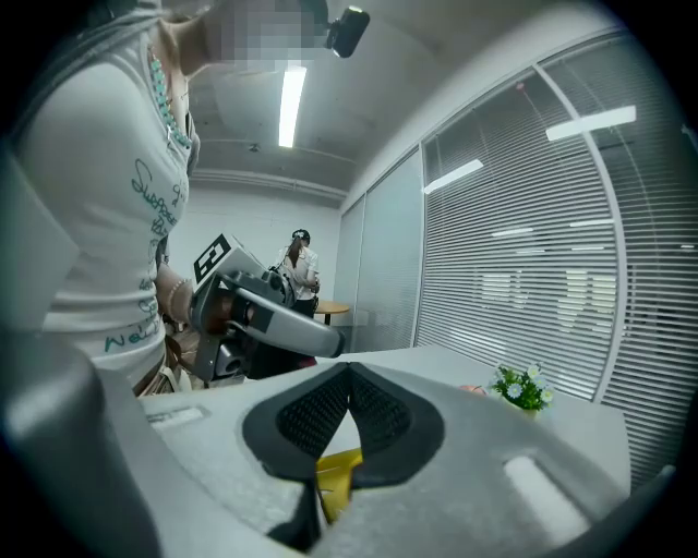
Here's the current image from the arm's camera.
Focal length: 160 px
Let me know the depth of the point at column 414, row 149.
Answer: 130.6 cm
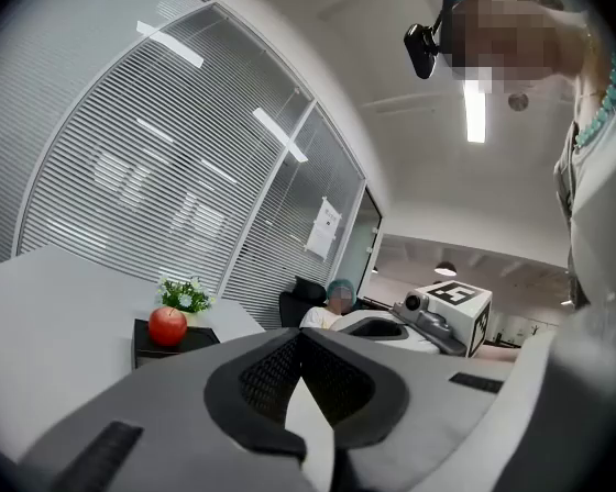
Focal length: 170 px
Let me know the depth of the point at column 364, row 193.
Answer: 209.0 cm
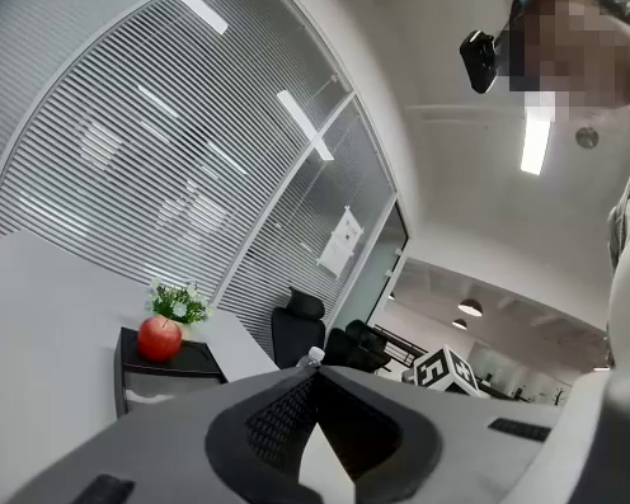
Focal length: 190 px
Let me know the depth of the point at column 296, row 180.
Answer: 110.2 cm
